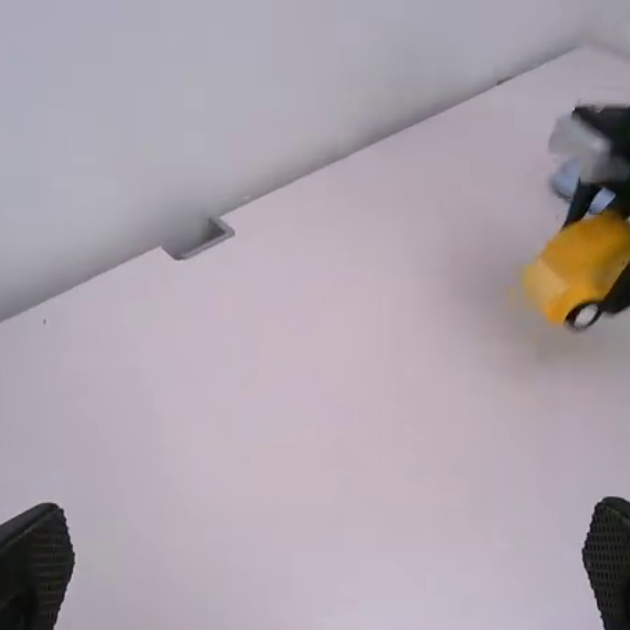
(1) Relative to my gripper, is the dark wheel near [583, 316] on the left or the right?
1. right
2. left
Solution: 1
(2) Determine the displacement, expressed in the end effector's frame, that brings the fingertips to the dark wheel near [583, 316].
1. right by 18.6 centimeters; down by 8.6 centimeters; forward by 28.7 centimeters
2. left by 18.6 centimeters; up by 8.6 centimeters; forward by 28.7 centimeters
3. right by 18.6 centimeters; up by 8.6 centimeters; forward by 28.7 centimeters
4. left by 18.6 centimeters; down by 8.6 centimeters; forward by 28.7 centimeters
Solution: 1
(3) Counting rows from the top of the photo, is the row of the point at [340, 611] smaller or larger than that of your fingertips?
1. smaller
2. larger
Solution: 2
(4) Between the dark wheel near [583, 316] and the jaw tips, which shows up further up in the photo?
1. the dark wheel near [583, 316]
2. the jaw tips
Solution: 1
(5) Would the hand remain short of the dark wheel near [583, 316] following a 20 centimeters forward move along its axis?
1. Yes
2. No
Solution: 1
